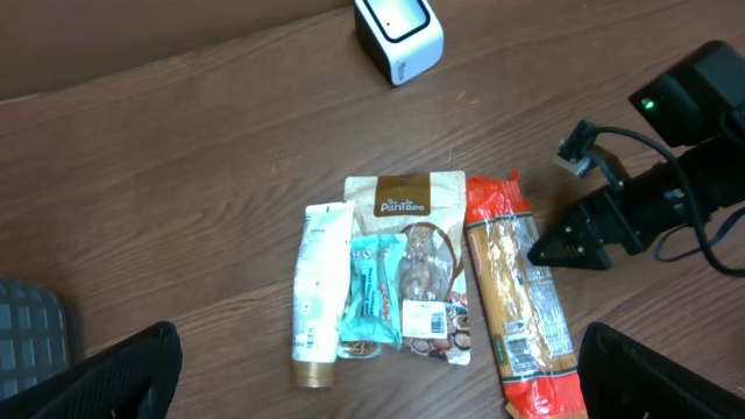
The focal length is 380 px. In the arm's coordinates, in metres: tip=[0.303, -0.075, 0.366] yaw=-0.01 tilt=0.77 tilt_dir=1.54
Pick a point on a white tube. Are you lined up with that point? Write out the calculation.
White tube: pixel (321, 269)
Spot straight below the gripper: (367, 333)
Offset right in the image ≈ -0.055 m
Offset up in the image ≈ 0.072 m
Image right, in the arm's axes = (cos(yaw), sin(yaw)) = (cos(-0.01), sin(-0.01)) = (1.000, -0.010)
Image up, in the arm's axes = (-sin(yaw), cos(yaw)) = (0.010, 1.000)
Move = offset right * image right + offset up * image up = -0.055 * (1.000, -0.010) + 0.072 * (0.010, 1.000) = (-0.054, 0.073) m
Goal = tip + move = (0.303, -0.075) + (-0.054, 0.073) = (0.249, -0.002) m
Length of the move = sqrt((-0.054)^2 + 0.073^2) = 0.091 m
Lined up (within 0.02 m)? 0.091 >= 0.02, so no
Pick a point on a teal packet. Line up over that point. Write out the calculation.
Teal packet: pixel (370, 320)
Spot straight below the gripper: (367, 333)
Offset right in the image ≈ 0.004 m
Offset up in the image ≈ 0.014 m
Image right, in the arm's axes = (cos(yaw), sin(yaw)) = (cos(-0.01), sin(-0.01)) = (1.000, -0.010)
Image up, in the arm's axes = (-sin(yaw), cos(yaw)) = (0.010, 1.000)
Move = offset right * image right + offset up * image up = 0.004 * (1.000, -0.010) + 0.014 * (0.010, 1.000) = (0.004, 0.014) m
Goal = tip + move = (0.303, -0.075) + (0.004, 0.014) = (0.307, -0.061) m
Length of the move = sqrt(0.004^2 + 0.014^2) = 0.015 m
Already lined up (within 0.02 m)? 0.015 < 0.02, so yes
